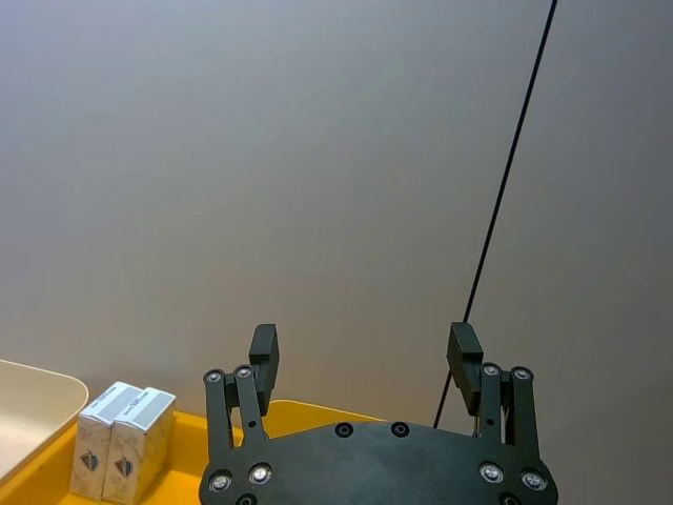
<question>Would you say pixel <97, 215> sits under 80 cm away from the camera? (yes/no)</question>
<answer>yes</answer>
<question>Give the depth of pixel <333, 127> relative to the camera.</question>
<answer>38.8 cm</answer>
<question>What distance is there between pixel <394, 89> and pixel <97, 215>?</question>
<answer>33.2 cm</answer>
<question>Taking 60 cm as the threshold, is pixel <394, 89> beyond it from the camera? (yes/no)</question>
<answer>no</answer>
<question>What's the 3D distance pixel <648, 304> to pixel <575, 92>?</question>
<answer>21.3 cm</answer>
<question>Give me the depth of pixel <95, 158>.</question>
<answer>42.2 cm</answer>
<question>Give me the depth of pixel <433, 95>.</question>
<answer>37.1 cm</answer>
